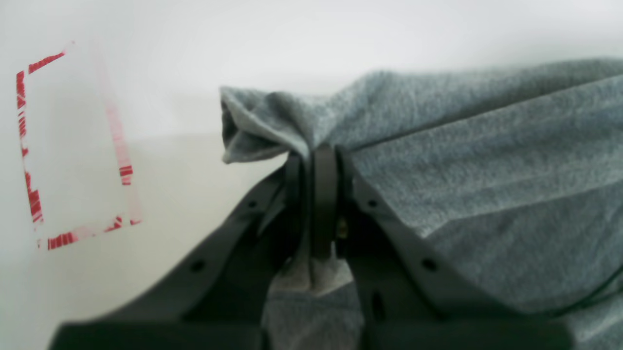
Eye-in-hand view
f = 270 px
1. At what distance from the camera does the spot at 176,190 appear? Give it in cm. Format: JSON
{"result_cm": 20.0}
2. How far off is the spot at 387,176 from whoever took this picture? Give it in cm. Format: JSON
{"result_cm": 15.0}
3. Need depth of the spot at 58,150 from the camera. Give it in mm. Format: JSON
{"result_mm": 212}
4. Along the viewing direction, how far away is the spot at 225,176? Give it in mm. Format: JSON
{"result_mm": 196}
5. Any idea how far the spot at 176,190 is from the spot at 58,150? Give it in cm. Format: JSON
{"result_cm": 11.0}
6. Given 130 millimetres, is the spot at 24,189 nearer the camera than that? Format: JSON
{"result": false}
